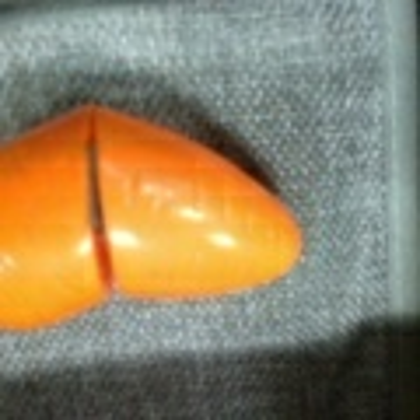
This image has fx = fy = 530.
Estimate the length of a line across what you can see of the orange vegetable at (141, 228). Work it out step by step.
Physical size ≈ 3.4 cm
Edges: (121, 116), (154, 299)
Size in pixels = √((154 - 121)² + (299 - 116)²) = 186 px
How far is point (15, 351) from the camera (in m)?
0.124
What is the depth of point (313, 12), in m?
0.110
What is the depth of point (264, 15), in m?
0.109
